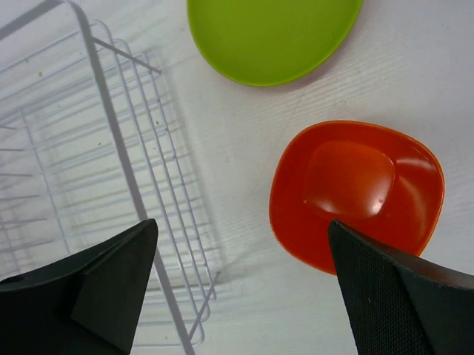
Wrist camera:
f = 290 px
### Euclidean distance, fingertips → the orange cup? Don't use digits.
one hundred fifty-seven millimetres

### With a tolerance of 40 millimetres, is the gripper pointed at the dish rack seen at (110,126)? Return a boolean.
false

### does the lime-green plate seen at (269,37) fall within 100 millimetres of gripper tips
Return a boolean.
false

